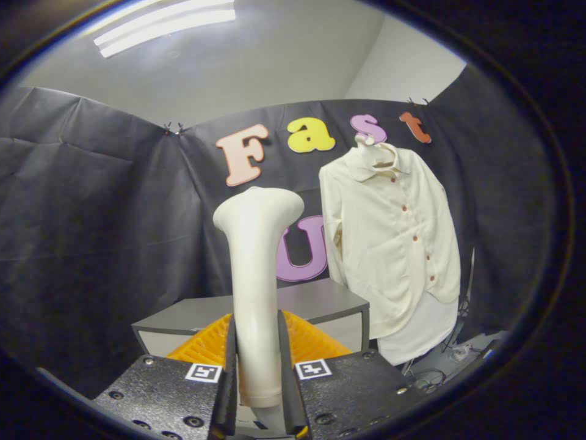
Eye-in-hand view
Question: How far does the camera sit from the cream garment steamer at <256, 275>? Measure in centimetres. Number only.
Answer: 13.7

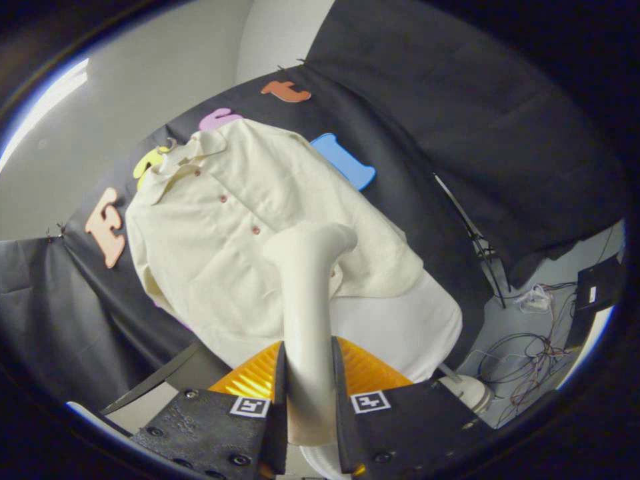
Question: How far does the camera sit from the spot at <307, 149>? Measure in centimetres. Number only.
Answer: 41.8

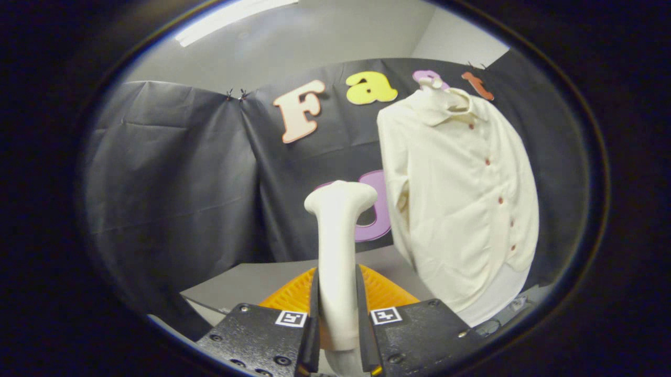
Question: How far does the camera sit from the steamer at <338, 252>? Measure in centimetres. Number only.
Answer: 13.6

